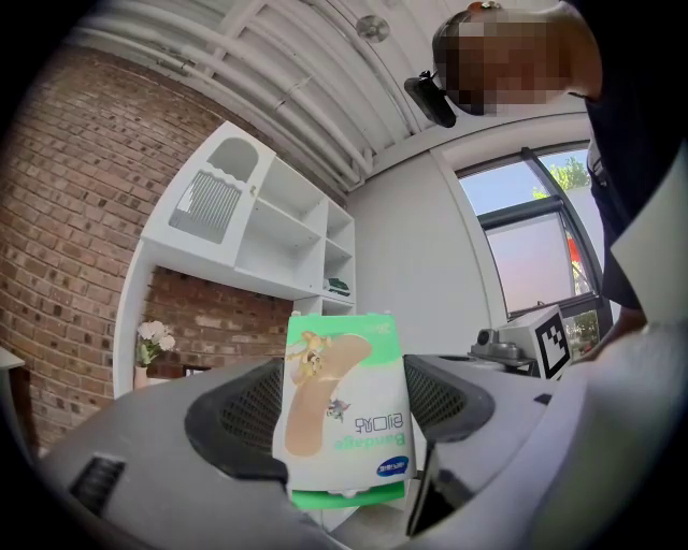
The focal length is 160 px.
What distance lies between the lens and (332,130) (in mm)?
1058

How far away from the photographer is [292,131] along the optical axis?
108.9cm

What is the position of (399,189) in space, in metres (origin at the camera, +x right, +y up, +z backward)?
(0.536, 0.836, -1.432)

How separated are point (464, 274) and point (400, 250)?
1.649 feet

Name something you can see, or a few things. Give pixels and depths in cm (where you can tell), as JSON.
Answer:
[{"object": "box", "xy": [344, 402], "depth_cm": 7.3}, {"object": "brick wall", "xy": [75, 203]}]

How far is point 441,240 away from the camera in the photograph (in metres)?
1.061

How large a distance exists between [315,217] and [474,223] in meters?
1.105

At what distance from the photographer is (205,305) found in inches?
23.87

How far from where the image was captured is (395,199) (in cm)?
142.3

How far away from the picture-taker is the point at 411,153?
1.380 meters

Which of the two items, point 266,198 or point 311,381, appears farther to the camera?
point 266,198

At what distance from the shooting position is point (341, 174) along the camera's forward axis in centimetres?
156.7

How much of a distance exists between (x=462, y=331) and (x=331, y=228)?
46.39 inches

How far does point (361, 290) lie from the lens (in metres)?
1.319

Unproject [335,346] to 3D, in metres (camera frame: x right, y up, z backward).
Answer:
(-0.005, -0.043, -0.092)

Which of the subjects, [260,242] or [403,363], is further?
[260,242]

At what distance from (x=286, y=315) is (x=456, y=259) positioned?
1.164 metres

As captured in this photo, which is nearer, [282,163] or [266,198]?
[282,163]
